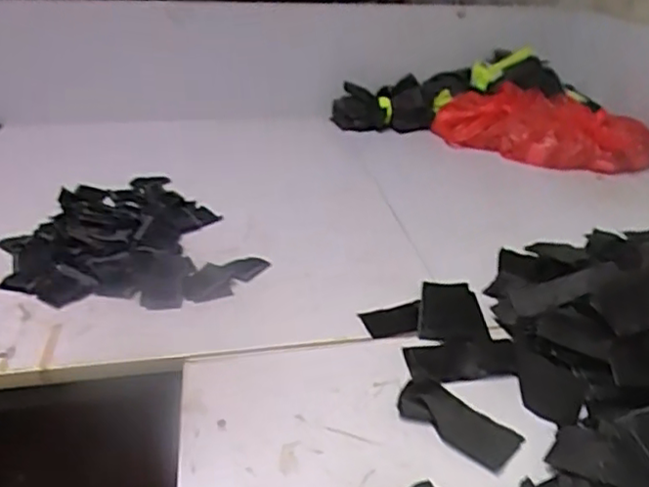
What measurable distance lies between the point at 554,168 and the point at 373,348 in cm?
69.5

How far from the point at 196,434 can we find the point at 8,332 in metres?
0.291

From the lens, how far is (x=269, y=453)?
54.2cm

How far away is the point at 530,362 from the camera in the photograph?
606 millimetres

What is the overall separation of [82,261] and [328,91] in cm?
73.3

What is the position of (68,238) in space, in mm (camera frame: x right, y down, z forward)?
(-338, -7, 874)

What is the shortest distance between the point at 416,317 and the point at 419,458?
8.20 inches

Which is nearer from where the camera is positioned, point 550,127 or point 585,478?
point 585,478

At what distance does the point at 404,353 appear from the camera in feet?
2.174

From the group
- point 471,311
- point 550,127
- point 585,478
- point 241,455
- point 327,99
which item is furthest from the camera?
point 327,99

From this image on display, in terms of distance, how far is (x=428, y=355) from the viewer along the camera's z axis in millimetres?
657

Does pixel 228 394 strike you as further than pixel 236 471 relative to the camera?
Yes

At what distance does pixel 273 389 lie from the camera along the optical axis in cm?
62.3

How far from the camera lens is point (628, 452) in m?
0.486

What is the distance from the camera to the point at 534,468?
0.510 meters

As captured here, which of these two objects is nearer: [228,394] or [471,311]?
[228,394]

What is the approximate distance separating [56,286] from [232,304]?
0.223 metres

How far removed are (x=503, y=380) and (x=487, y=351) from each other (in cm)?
4.5

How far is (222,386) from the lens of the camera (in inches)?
25.11

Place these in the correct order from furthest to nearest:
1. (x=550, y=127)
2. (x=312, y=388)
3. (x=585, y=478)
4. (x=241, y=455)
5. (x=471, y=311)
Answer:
(x=550, y=127), (x=471, y=311), (x=312, y=388), (x=241, y=455), (x=585, y=478)

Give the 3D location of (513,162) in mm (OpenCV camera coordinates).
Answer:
(361, -154, 1213)

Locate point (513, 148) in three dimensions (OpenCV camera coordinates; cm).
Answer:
(37.1, -18.7, 124.6)

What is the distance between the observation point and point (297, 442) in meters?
0.550
